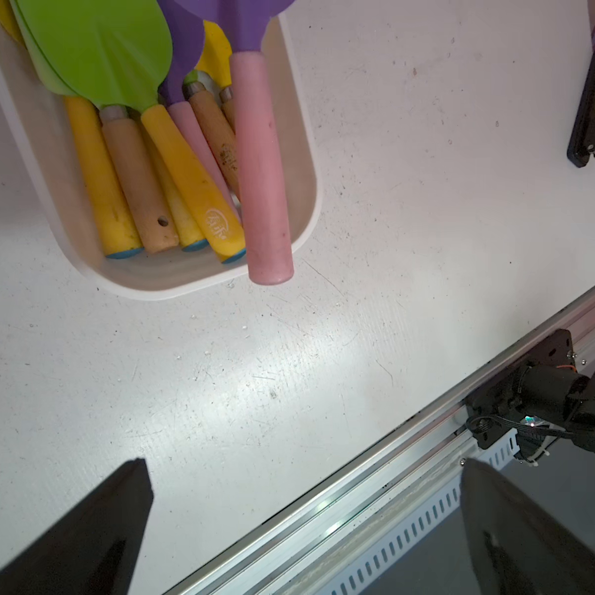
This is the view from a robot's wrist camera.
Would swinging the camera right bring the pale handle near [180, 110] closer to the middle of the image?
no
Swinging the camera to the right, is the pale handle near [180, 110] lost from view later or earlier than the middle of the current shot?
earlier
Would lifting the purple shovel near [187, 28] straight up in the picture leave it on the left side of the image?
yes
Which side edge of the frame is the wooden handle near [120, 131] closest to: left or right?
left
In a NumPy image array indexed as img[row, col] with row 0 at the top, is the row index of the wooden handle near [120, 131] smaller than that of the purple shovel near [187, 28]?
no
